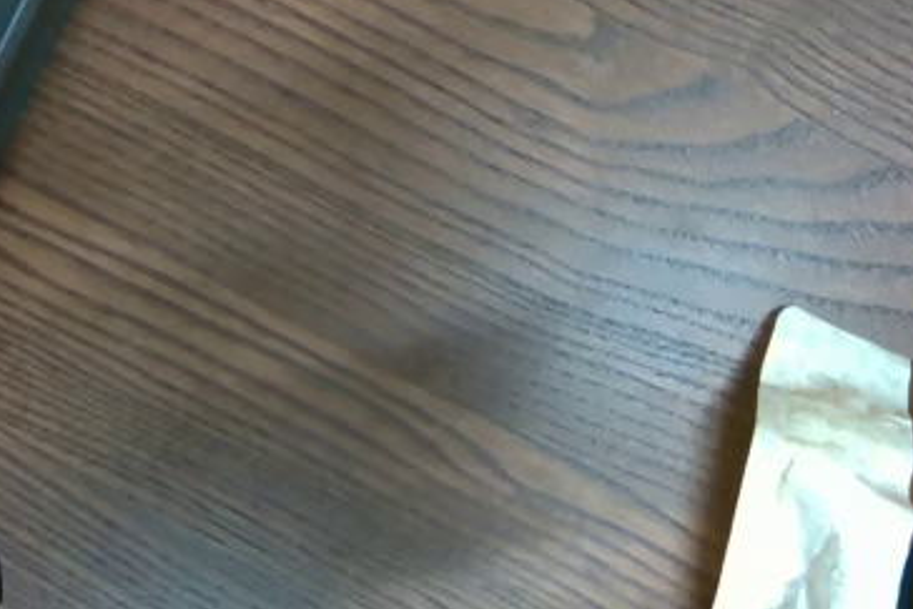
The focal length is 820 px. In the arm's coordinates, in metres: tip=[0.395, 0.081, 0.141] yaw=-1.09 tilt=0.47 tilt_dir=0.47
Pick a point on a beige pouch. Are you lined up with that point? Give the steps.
Beige pouch: pixel (889, 449)
Where the gripper would land: (425, 401)
Offset right in the image ≈ 0.129 m
Offset up in the image ≈ -0.010 m
Image right, in the arm's axes = (cos(yaw), sin(yaw)) = (cos(-1.09), sin(-1.09)) = (0.462, -0.887)
Image up, in the arm's axes = (-sin(yaw), cos(yaw)) = (0.887, 0.462)
Move = offset right * image right + offset up * image up = 0.129 * (0.462, -0.887) + (-0.010) * (0.887, 0.462) = (0.051, -0.119) m
Goal = tip + move = (0.395, 0.081) + (0.051, -0.119) = (0.446, -0.038) m
Length of the move = sqrt(0.051^2 + (-0.119)^2) = 0.129 m
Lined up (within 0.02 m)? 0.129 >= 0.02, so no
